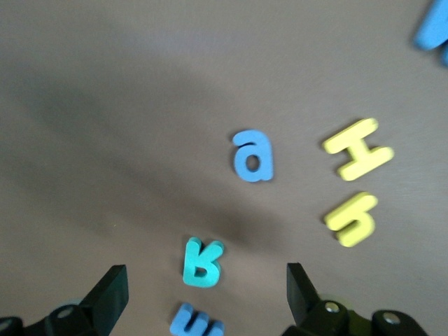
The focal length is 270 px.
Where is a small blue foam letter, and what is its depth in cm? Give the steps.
Location: (253, 143)
Opposite edges: (250, 129), (254, 181)
Size in pixels = sqrt((254 - 250)^2 + (181 - 129)^2) = 52 px
Actual size ≈ 3.3 cm
Depth = focal length * actual size / size in pixels = 270 * 3.3 / 52 = 17.1 cm
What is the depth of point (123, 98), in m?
0.181
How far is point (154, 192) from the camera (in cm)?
19.1
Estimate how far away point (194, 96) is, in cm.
17.7
